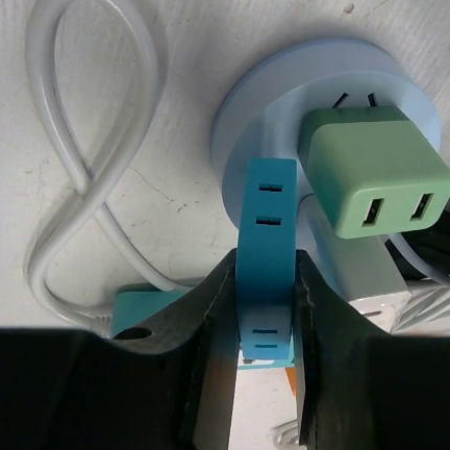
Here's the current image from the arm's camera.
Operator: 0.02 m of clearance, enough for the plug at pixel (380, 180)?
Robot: no
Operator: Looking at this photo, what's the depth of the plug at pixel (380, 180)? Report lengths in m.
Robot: 0.137 m
